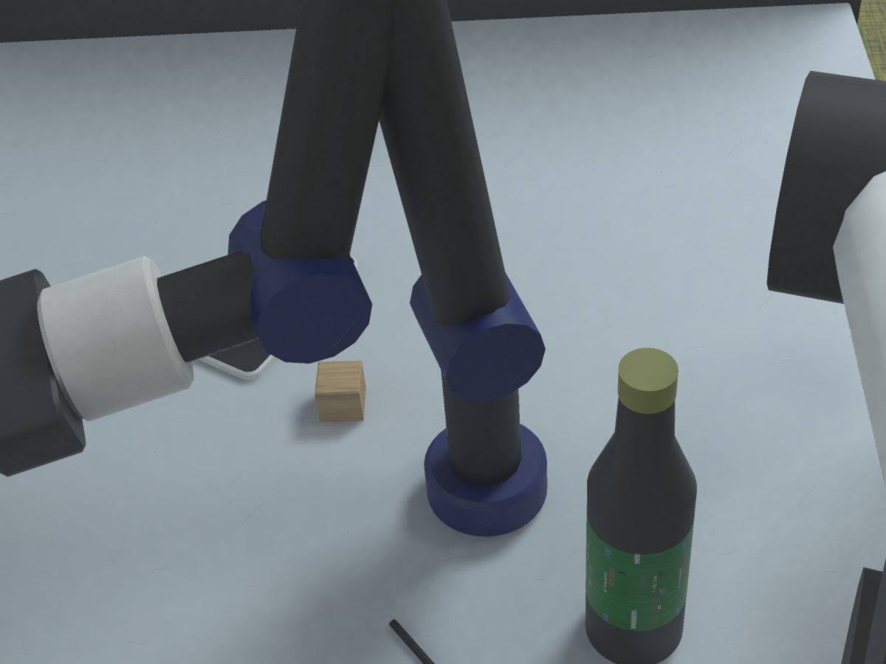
Range to the block at <340, 391> in centimeters?

100.1

Please compute the straight-line distance between point <776, 525> and the block at <340, 391>. Report lengths in centimeters.

30.6

Which is at less depth: the bottle at <640, 520> or point <780, 495>?

bottle at <640, 520>

